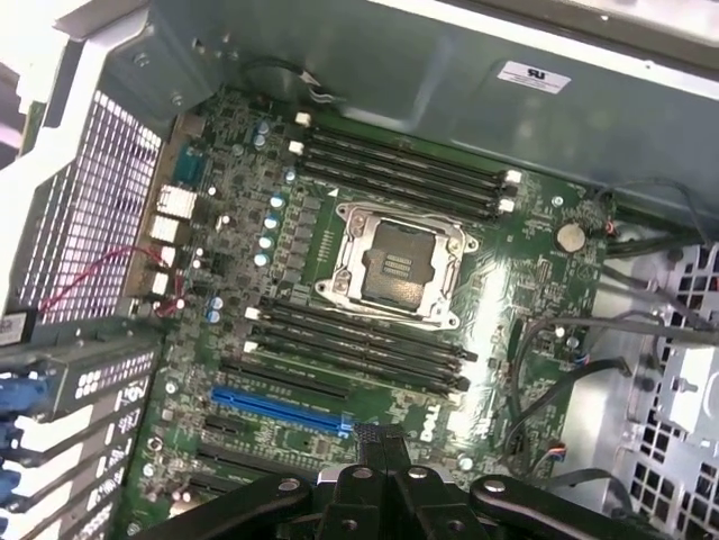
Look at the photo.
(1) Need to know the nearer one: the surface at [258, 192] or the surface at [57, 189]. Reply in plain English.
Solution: I'd say the surface at [57, 189].
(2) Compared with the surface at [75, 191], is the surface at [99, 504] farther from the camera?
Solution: Yes.
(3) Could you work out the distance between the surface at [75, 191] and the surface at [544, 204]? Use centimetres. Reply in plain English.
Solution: That's roughly 29 cm.
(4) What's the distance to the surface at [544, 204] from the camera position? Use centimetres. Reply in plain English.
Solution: Roughly 32 cm.
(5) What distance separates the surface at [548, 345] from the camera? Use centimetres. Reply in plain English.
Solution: Maybe 30 cm.
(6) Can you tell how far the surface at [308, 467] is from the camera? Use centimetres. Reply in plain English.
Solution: Roughly 31 cm from the viewpoint.
